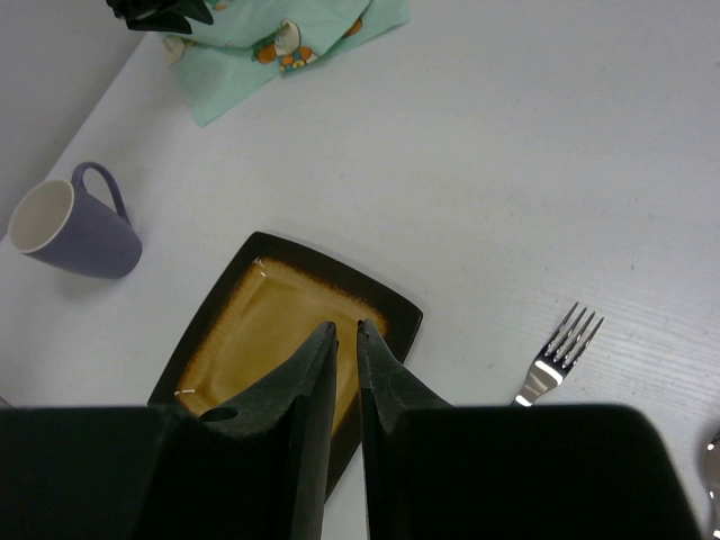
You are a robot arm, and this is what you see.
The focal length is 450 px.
(1) How far left or right should I steer the arm to line up with the plate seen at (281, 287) (centimetres)? No need to be exact. Spell it out.
Solution: seven centimetres to the left
(2) Relative to my fingertips, how far to the side is the fork (centimetres)? No need to be exact. Spell it out.
Solution: fifteen centimetres to the right
(3) How much approach distance remains between the fingertips and the plate (centimetres)? No need to be exact. Spell it out.
Solution: eighteen centimetres
(4) Project the fingertip-to-fork vector onto the approach axis: how long is it (centimetres)? No need to be exact. Spell it out.
Solution: eight centimetres
